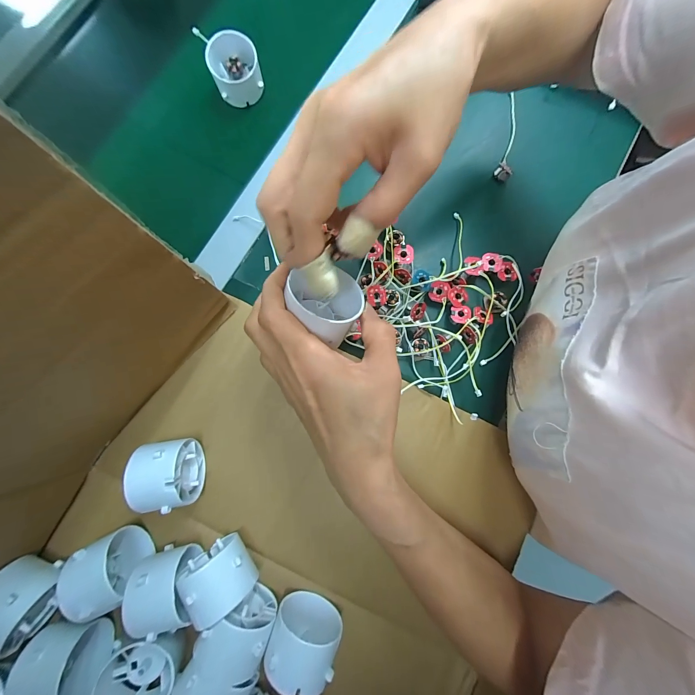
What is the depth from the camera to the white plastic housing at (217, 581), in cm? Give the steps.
Edges: (184, 608), (251, 557)
Actual size across the view ~ 6.3 cm
Apparent size = sqrt((251 - 184)**2 + (608 - 557)**2) = 84 px
Focal length ~ 300 px
Distance from the camera = focal length * actual size / apparent size = 300 * 6.3 / 84 = 22.5 cm
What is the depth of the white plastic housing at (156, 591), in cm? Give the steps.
Edges: (167, 546), (166, 632)
Actual size across the view ~ 6.4 cm
Apparent size = sqrt((167 - 166)**2 + (632 - 546)**2) = 86 px
Distance from the camera = focal length * actual size / apparent size = 300 * 6.4 / 86 = 22.3 cm
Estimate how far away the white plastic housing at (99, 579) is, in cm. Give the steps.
Edges: (56, 601), (155, 548)
Actual size across the view ~ 8.4 cm
Apparent size = sqrt((155 - 56)**2 + (601 - 548)**2) = 112 px
Distance from the camera = focal length * actual size / apparent size = 300 * 8.4 / 112 = 22.5 cm
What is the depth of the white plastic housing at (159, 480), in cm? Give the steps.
Edges: (122, 476), (205, 476)
Actual size across the view ~ 6.5 cm
Apparent size = 205 - 122 = 83 px
Distance from the camera = focal length * actual size / apparent size = 300 * 6.5 / 83 = 23.5 cm
